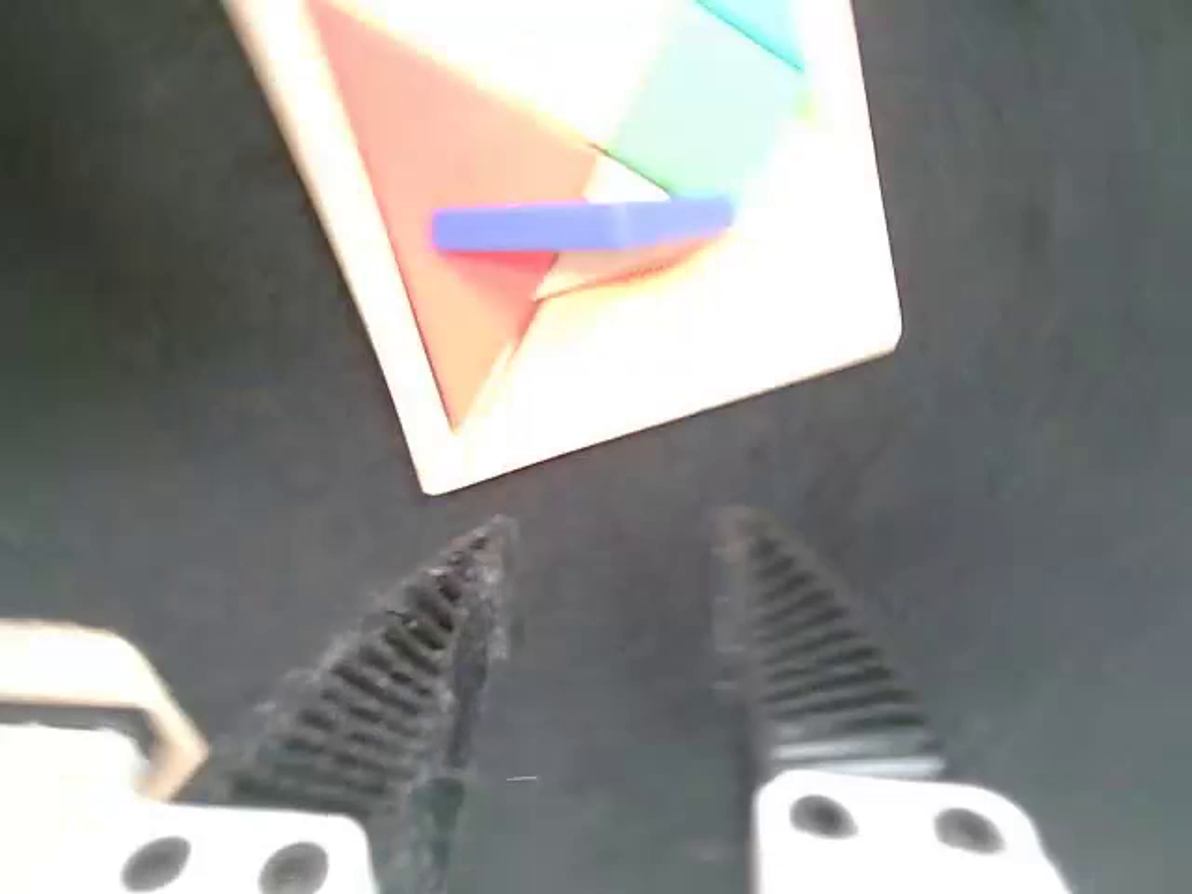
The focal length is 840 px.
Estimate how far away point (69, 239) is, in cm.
17.1
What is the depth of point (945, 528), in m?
0.235
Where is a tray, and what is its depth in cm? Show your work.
Pixel: (399, 352)
Endpoints: (332, 248), (862, 80)
Apparent span = sqrt((862 - 332)^2 + (248 - 80)^2) = 556 px
Real span: about 12.5 cm
Depth = focal length * real span / apparent span = 840 * 12.5 / 556 = 18.9 cm
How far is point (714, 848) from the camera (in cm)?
24.7
